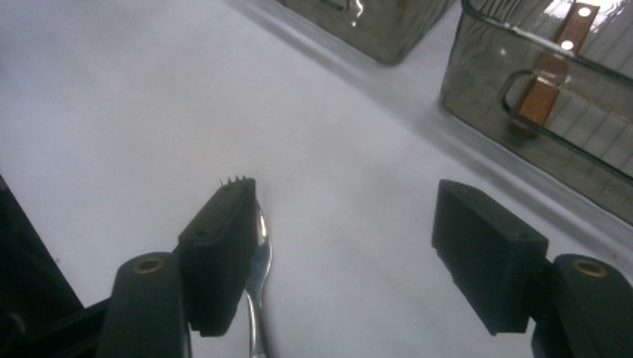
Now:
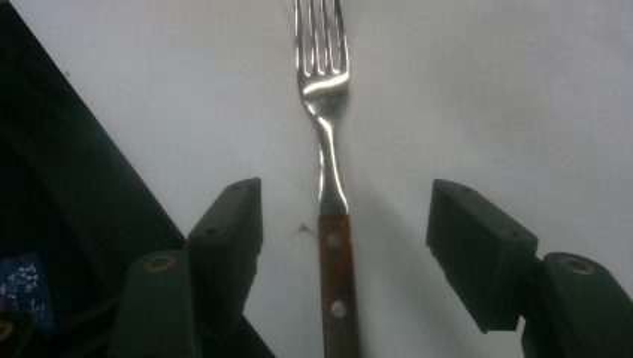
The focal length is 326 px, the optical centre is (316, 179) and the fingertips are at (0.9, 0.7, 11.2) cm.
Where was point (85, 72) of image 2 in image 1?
[72, 257]
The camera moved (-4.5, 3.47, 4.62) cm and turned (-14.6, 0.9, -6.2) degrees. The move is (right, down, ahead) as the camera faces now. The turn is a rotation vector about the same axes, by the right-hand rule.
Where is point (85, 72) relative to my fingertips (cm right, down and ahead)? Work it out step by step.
Match in image 1: (72, 257)
Lens distortion: small
With the camera's turn undone = (72, 257) rotated by (14.6, -0.9, 6.2) degrees = (66, 146)
Disparity in y = 146 - 72 = 74 px
Pixels from centre = 146 - 179 = -33 px
Depth = (focal length × move down - pixels from centre × move ahead) / disparity = (326 × 3.47 - (-33) × 4.62) / 74 = (1131.22 - (-152.46)) / 74 = 1283.68 / 74 = 17.3 cm
Right of the camera = (x - centre x) × depth / focal length = (85 - 316) × 17.3 / 326 = -12.3 cm
Down from the camera = (y - centre y) × depth / focal length = (72 - 179) × 17.3 / 326 = -5.7 cm
From the fingertips = (right, down, depth) - fingertips = (-12.3, -5.7, 17.3) - (0.9, 0.7, 11.2) = (-13.2, -6.4, 6.1) cm
If I closed now, would that point be between the fingertips? no
